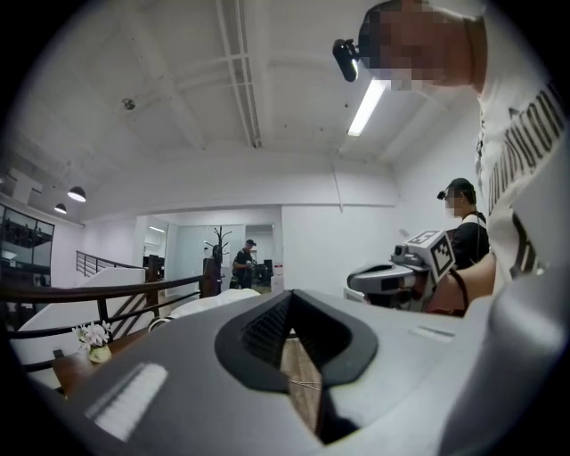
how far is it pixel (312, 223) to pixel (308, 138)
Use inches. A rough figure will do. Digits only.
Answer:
66
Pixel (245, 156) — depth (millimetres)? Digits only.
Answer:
2429
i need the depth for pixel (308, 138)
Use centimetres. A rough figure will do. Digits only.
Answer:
234
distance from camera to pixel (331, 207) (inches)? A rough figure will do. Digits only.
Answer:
90
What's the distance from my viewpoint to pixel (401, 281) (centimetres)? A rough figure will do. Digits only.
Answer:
16
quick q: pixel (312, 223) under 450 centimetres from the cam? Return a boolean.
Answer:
True
